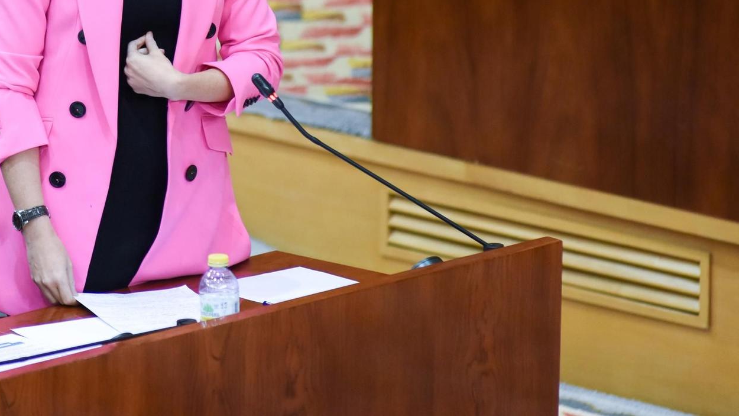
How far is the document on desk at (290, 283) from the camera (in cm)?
1296.2
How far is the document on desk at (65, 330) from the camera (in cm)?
1271.6
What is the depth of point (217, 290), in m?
12.776
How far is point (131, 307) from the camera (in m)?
12.826
